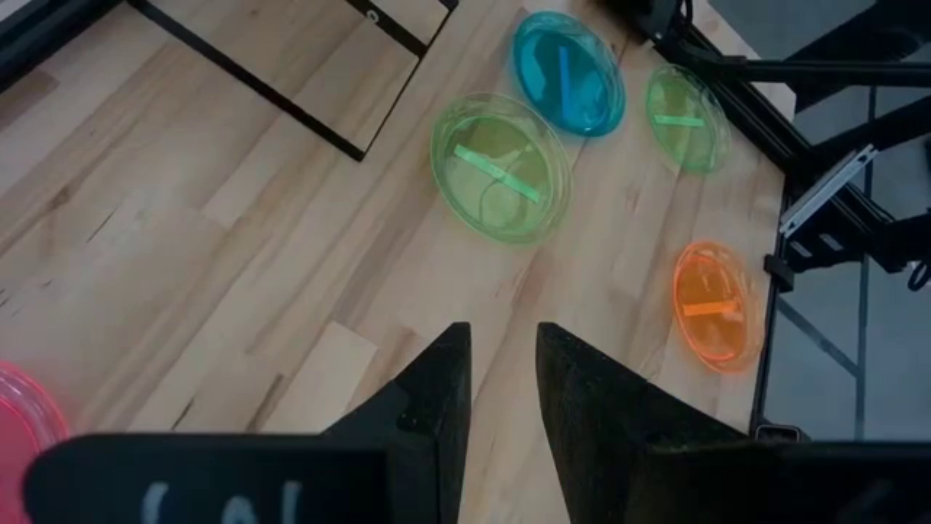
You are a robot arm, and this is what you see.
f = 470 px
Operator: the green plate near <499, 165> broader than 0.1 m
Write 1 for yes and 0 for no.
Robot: 1
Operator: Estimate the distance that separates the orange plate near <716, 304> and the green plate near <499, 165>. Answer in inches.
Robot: 12.6
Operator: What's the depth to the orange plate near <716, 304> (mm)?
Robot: 562
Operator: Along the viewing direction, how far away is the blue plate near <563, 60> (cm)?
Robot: 54.1
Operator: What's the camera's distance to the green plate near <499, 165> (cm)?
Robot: 46.5
